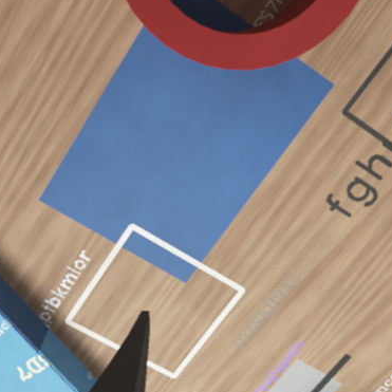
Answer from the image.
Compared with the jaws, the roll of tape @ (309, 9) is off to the right.
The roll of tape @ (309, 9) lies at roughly 17.7 cm from the camera.
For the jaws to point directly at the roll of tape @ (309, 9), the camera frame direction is up.
